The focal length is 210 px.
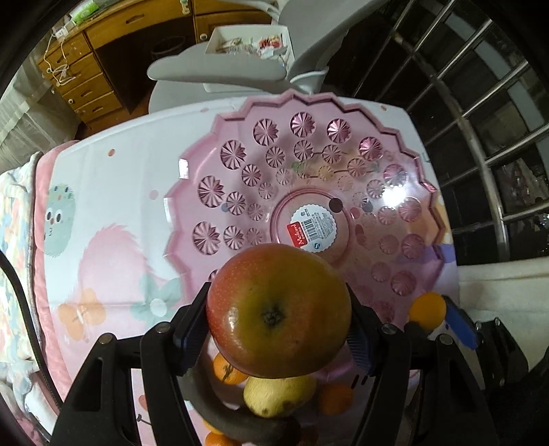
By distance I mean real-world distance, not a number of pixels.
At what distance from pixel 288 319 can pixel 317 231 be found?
0.16 meters

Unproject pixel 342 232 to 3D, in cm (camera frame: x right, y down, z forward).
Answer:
(7.9, 0.0, 23.2)

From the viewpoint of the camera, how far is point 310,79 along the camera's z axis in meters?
0.35

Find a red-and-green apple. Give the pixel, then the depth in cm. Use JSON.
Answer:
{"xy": [278, 311], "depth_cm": 7.3}

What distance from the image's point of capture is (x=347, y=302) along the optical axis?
0.08m

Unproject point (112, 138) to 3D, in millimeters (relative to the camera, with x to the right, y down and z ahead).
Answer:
(-237, -139, 221)

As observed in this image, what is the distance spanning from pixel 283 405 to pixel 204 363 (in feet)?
0.32

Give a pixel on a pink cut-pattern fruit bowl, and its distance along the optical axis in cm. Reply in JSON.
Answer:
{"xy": [212, 187], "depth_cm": 18.1}

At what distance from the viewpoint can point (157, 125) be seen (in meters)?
0.23

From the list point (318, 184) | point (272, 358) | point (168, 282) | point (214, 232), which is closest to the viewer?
point (272, 358)

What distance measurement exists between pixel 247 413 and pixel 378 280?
0.20 meters

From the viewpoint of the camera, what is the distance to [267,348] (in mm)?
70

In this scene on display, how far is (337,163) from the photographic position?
0.756ft

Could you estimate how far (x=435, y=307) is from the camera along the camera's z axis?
0.12 meters

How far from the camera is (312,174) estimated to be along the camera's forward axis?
23.6 centimetres

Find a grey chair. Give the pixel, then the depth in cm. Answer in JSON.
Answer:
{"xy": [219, 67], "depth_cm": 24.3}

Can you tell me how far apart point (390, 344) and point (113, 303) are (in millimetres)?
269

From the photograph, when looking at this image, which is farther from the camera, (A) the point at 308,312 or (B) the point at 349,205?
(B) the point at 349,205

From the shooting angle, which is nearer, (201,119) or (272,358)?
(272,358)

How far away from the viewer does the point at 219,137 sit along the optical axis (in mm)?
174
